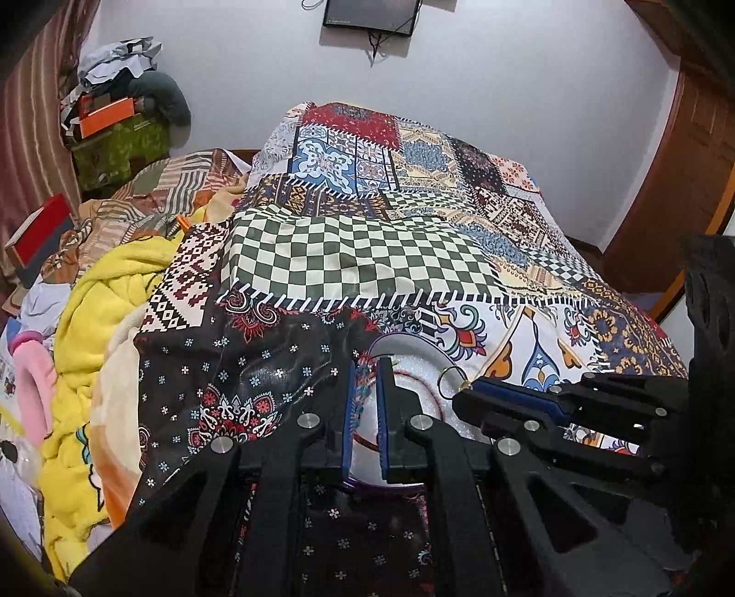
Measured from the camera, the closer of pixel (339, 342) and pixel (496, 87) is pixel (339, 342).
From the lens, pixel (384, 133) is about 61 cm away.
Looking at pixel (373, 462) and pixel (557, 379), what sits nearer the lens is pixel (373, 462).
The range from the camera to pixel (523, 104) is 109 cm.
